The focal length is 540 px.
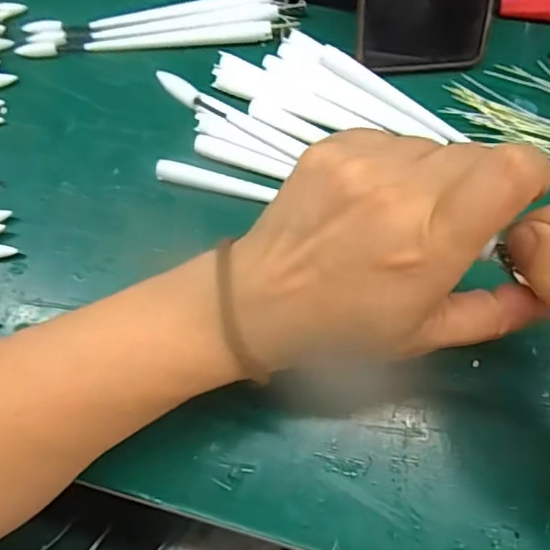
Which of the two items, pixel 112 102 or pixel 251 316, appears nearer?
pixel 251 316

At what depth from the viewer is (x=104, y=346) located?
206 mm

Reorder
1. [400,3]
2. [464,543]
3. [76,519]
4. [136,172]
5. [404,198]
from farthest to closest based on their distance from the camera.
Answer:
[76,519] → [400,3] → [136,172] → [464,543] → [404,198]

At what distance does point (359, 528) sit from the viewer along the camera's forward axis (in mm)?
250

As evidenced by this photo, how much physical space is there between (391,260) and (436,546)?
0.159 meters

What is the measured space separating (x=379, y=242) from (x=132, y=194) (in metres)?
0.201

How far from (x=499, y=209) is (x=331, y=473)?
163mm

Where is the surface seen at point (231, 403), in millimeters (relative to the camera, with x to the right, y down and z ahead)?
(-21, 69, 279)

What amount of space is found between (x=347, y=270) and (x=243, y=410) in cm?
12.8

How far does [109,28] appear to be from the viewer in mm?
374

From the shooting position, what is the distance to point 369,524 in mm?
250

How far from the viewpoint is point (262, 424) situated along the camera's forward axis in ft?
0.894

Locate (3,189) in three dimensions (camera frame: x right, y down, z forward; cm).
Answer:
(-15.8, -4.7, 33.9)

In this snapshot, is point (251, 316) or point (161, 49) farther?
point (161, 49)

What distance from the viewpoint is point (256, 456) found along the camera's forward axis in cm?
26.7

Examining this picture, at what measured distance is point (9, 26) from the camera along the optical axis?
38.0 cm

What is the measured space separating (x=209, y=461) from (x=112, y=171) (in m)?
0.181

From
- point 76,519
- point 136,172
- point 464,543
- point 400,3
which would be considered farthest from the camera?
point 76,519

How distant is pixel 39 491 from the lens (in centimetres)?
24.2

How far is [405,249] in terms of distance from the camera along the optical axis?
168 mm

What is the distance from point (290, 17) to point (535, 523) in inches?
12.99

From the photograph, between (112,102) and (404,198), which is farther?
(112,102)

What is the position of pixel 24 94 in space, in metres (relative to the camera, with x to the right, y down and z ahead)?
(-0.154, -0.110, 0.363)
